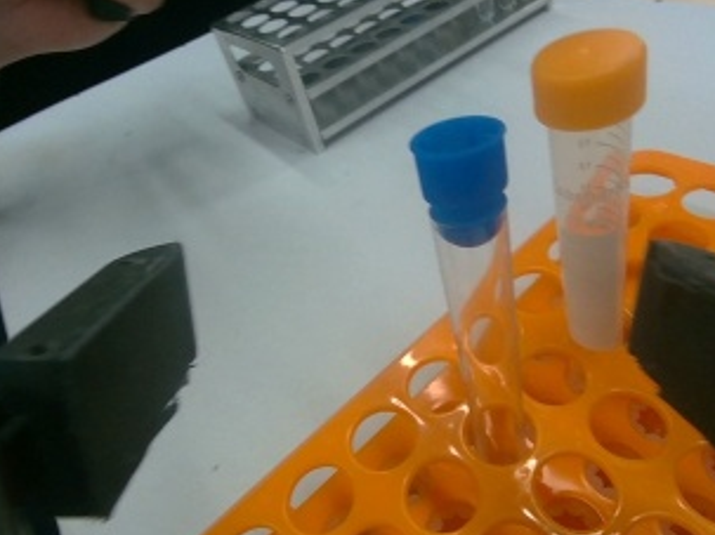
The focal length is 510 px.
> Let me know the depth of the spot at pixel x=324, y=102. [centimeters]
Around 33.9 centimeters.
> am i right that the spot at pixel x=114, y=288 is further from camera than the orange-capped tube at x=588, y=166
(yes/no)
No.
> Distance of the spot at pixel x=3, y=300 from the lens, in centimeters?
Around 31.9 centimeters.
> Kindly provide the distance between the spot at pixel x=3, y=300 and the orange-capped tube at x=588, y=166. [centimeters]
Around 34.2 centimeters.
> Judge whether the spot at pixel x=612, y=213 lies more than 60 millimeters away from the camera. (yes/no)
Yes.
